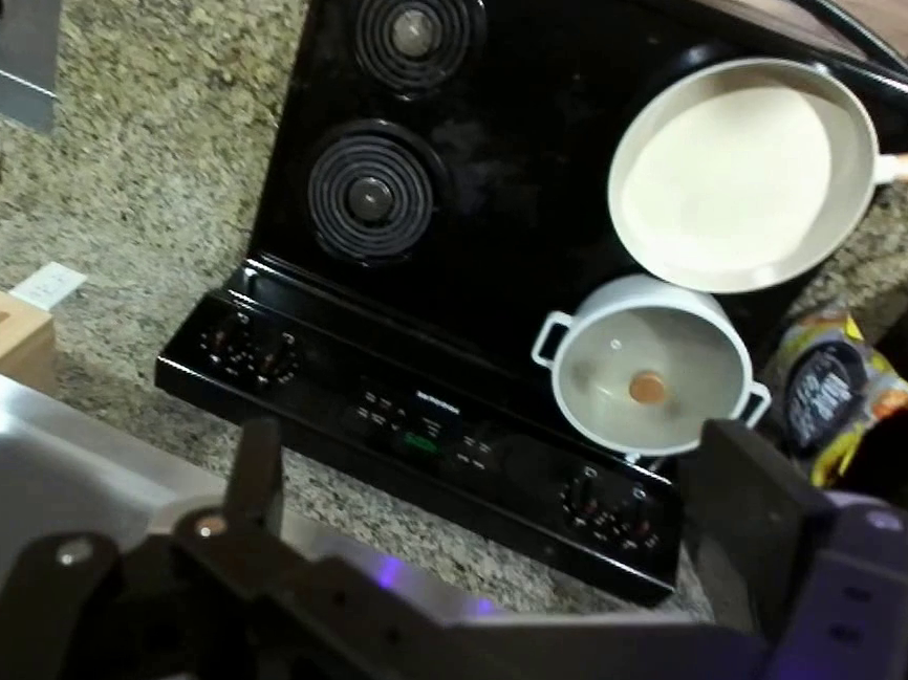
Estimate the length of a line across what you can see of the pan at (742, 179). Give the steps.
Real size: about 25.4 cm
Edges: (754, 57), (840, 244)
Size in pixels = sqrt((840 - 754)^2 + (244 - 57)^2) = 206 px
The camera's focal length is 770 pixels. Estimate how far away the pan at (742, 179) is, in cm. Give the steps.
Distance = focal length * real size / size in pixels = 770 * 25.4 / 206 = 94.9 cm
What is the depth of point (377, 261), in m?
1.21
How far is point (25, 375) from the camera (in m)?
0.71
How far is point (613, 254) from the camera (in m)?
1.11
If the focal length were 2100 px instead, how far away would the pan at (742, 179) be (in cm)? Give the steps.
Distance = focal length * real size / size in pixels = 2100 * 25.4 / 206 = 258.9 cm
